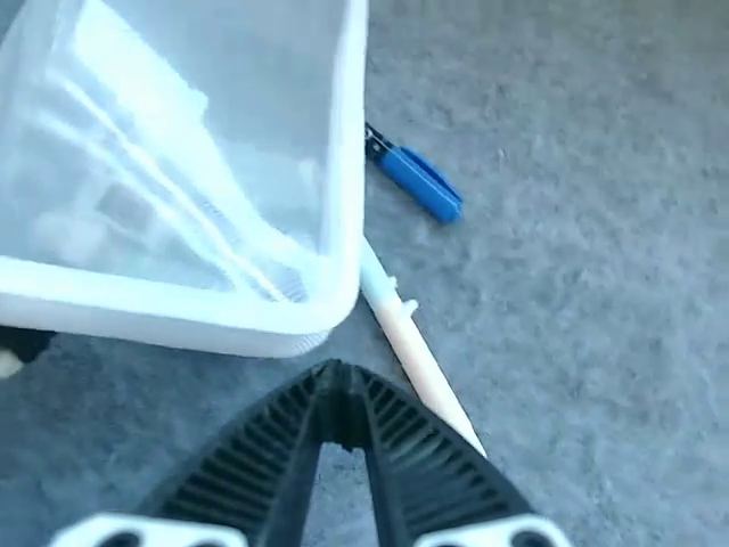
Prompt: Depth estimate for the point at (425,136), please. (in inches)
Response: about 9.4 inches

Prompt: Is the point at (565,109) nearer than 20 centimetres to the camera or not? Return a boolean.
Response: false

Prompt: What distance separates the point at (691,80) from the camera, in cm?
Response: about 29.0 centimetres

